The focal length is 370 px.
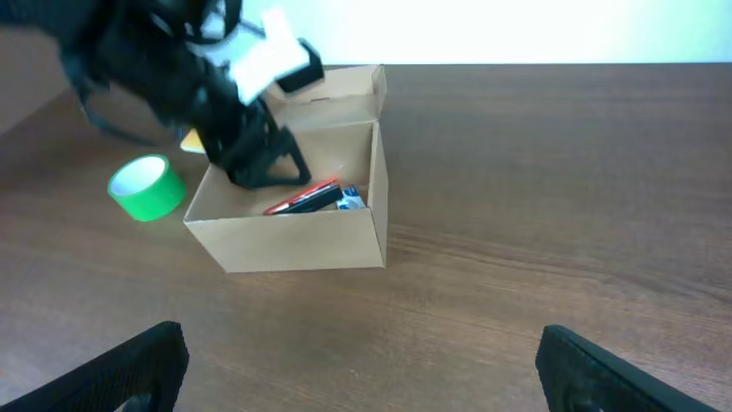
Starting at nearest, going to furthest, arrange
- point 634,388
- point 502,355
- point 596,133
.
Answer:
point 634,388, point 502,355, point 596,133

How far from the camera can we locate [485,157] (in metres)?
0.499

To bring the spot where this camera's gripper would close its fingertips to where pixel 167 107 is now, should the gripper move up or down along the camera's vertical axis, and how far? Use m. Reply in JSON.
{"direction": "up", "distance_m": 0.111}

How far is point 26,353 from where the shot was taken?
1.371 feet

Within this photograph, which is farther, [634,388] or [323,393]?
[323,393]

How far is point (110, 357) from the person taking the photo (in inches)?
2.78

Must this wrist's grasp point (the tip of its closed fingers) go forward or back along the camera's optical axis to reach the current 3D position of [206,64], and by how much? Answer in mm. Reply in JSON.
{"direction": "forward", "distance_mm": 198}

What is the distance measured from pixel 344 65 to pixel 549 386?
29.65 inches

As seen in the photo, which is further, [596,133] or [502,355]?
[596,133]

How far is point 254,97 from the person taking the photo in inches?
12.71

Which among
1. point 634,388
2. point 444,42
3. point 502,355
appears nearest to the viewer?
point 634,388

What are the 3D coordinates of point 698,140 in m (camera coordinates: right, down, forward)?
(0.413, -0.079, 0.452)

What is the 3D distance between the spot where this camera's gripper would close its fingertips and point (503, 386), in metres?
0.274

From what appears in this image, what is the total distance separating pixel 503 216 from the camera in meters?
0.428

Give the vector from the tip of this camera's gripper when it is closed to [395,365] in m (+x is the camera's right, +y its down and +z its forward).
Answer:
(0.030, 0.112, 0.243)

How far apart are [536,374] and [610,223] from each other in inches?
7.54

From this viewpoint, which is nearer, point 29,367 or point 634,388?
point 634,388

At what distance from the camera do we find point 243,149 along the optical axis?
322mm

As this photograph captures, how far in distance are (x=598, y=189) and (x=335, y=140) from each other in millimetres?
315

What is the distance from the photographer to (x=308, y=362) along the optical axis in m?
0.354

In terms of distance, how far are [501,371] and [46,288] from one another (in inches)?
21.94

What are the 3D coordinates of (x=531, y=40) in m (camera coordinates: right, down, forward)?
(0.281, -0.273, 0.615)

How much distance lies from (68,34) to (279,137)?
0.512ft

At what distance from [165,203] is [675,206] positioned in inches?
24.96

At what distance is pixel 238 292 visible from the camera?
422 millimetres

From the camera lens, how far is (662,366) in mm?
299

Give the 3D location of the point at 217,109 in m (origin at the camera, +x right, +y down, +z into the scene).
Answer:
(-0.120, -0.079, 0.307)
